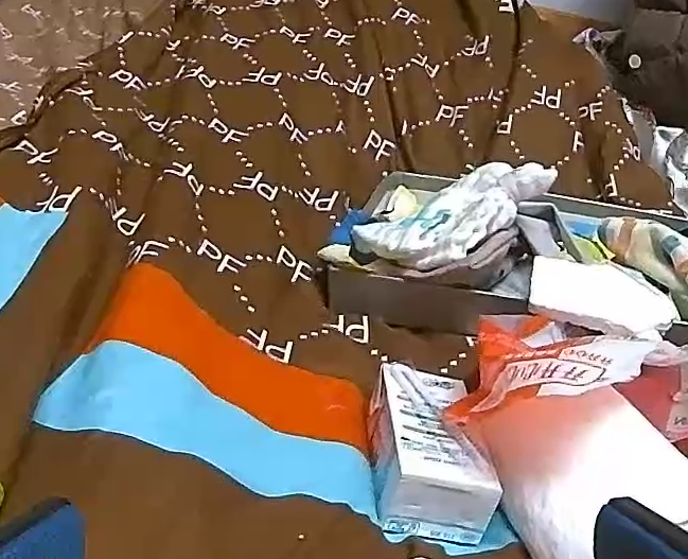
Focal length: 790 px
Operator: Depth reading at the brown monogram quilt seen at <310, 91>? Report lengths in mm. Write "None" for anything that's not in the picture.
Robot: 760
Operator: Estimate depth: the carton seen at <424, 451>. Report lengths in mm. Write "None" for anything that's not in the picture.
Robot: 381
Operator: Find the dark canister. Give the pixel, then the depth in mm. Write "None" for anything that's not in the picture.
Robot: None
Operator: Give a pixel on the tray, and its distance along the optical axis in mm. Write "None" for anything that's not in the picture.
Robot: <416, 298>, 547 mm
Operator: Along the viewing direction, how far away is the spot at pixel <627, 6>? Report lengths in mm.
Robot: 1377
